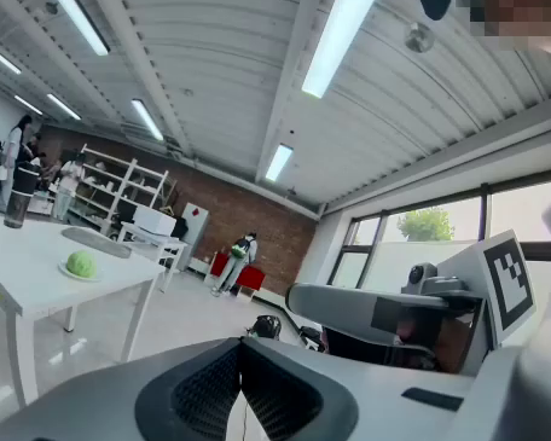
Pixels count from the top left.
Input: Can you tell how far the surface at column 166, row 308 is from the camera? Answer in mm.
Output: 1745 mm from the camera.
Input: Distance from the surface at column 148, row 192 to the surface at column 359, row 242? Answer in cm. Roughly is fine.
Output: Approximately 490 cm.
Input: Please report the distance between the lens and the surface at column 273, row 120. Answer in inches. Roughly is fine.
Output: It's about 89 in away.
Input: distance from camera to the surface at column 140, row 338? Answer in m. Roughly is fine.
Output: 1.04 m.
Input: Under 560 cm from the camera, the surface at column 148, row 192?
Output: Yes
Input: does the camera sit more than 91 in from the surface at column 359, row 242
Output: Yes
